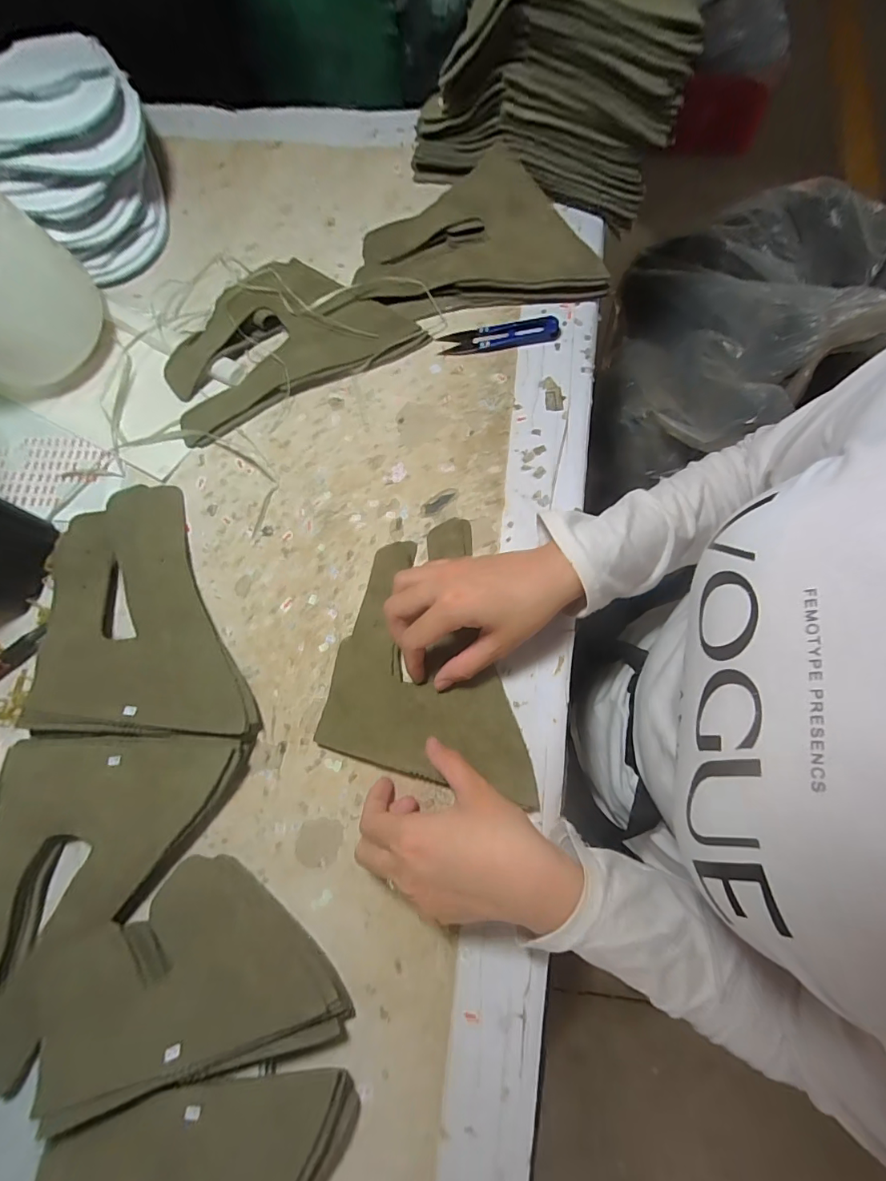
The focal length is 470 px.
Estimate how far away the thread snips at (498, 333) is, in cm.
40.2
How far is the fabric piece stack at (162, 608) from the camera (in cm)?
35.2
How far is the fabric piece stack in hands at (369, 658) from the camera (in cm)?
34.7
